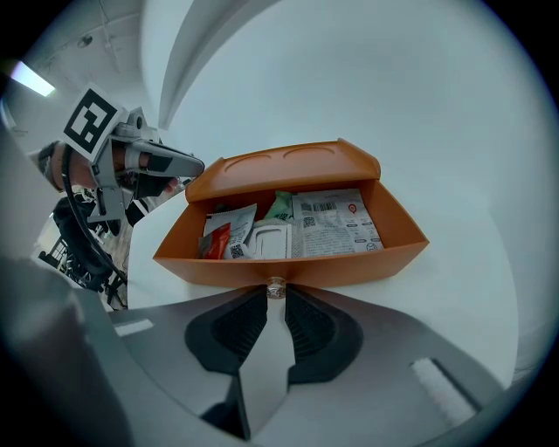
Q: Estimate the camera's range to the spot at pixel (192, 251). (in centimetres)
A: 14.7 centimetres
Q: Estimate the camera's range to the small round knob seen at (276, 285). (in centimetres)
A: 10.5 centimetres
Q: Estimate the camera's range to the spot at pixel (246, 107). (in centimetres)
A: 49.4 centimetres
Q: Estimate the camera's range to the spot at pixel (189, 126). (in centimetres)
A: 108.2 centimetres
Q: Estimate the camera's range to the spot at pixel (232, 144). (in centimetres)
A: 76.4 centimetres
